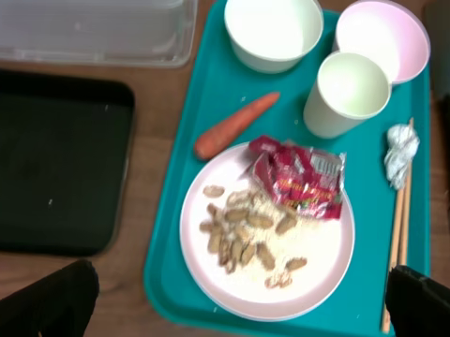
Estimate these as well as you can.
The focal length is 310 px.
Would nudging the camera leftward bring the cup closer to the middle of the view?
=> No.
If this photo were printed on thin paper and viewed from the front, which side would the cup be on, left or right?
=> Right.
